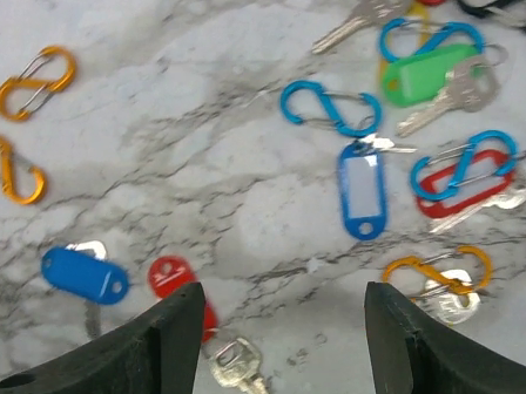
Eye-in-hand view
- Sweeping a sheet leftward across the whole view, which ends up covered last: the red tag at pixel x=170, y=272 or the blue tag at pixel x=74, y=272?
A: the blue tag
B: the red tag
- A: the blue tag
- Which side of the orange clip at pixel x=51, y=86, right or left as the camera sees it, would you poke so that it slides farther from the red tag at pixel x=170, y=272?
A: right
B: left
- A: right
- Turning the camera which way, left or right, would succeed in moving the blue tag at pixel x=74, y=272 toward the centre of the frame?
A: left
B: right
- A: left
